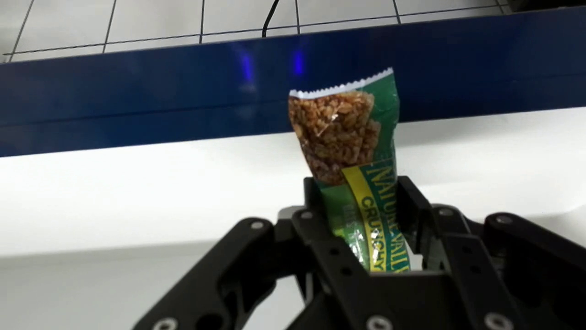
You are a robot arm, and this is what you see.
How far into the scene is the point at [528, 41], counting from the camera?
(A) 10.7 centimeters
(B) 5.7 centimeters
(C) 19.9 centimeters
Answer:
C
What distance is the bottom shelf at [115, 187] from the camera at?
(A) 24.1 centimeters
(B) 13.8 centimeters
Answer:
A
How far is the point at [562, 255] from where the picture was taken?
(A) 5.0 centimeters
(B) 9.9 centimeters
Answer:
B
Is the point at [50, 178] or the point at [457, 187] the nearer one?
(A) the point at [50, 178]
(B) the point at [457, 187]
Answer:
A
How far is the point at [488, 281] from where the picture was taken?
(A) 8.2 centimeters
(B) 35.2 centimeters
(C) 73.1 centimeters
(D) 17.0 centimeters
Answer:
A
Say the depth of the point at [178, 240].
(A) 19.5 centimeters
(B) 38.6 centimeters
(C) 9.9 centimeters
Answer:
B
